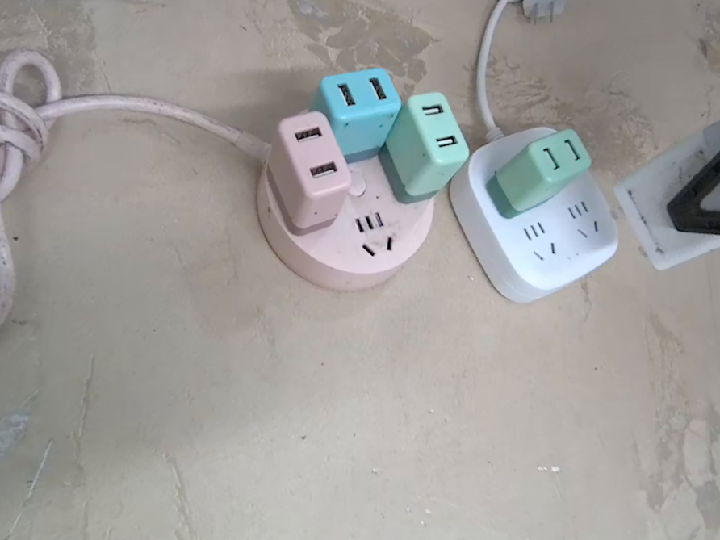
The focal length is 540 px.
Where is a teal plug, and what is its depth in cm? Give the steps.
Pixel: (424, 152)
Endpoints: (382, 164), (460, 129)
Apparent size = sqrt((460 - 382)^2 + (164 - 129)^2) = 85 px
Real size: about 4.8 cm
Depth = focal length * real size / apparent size = 540 * 4.8 / 85 = 30.5 cm
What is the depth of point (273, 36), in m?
0.36
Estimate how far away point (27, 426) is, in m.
0.24
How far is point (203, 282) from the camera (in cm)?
29.2
